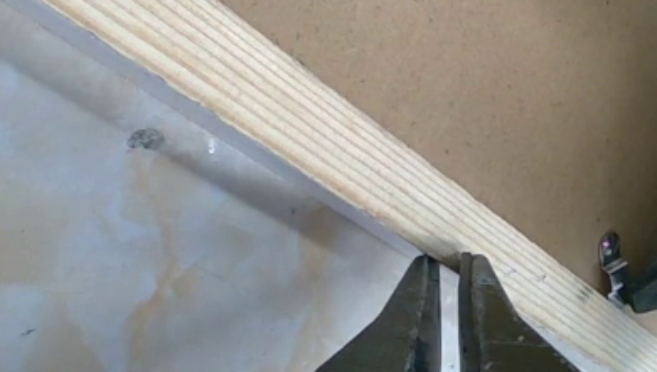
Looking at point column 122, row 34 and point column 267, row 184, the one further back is point column 267, row 184.
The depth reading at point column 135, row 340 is 13.8 centimeters.
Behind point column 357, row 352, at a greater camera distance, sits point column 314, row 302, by 6.1 centimeters.
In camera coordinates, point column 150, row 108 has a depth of 13.2 centimeters.
